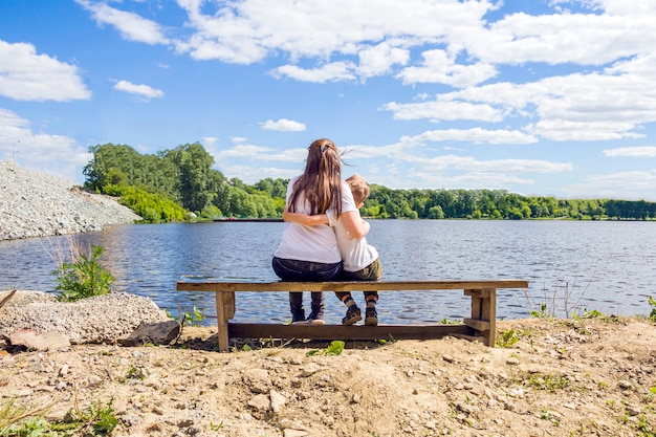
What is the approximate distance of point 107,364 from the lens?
4.92 meters

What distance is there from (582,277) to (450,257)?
350 inches

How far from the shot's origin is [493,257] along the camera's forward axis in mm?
30406

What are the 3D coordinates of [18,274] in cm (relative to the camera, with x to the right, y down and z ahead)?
(-1084, 195, 1923)

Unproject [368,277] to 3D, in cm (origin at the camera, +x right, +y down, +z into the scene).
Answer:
(45, 65, 612)

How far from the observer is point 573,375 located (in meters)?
5.00

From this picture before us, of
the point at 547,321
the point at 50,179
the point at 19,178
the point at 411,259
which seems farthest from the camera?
the point at 50,179

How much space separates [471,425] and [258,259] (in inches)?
944

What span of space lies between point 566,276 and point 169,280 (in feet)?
49.7

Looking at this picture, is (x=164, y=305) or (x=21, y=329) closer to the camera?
(x=21, y=329)

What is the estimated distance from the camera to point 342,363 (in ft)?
15.0

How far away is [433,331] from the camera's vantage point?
20.3 ft

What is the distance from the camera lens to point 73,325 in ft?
20.2

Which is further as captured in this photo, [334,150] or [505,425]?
[334,150]

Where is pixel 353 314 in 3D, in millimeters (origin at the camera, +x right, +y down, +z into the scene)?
(273, 1024, 5836)

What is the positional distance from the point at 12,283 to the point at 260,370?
51.1 feet

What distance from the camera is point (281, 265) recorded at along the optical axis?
6004 millimetres

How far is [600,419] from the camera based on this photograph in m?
4.19

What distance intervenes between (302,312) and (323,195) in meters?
1.55

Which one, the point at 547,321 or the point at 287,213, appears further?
the point at 547,321

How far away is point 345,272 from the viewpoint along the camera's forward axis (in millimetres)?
6148

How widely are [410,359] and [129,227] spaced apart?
5765 centimetres

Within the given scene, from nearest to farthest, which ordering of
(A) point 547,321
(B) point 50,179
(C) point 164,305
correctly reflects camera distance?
(A) point 547,321
(C) point 164,305
(B) point 50,179
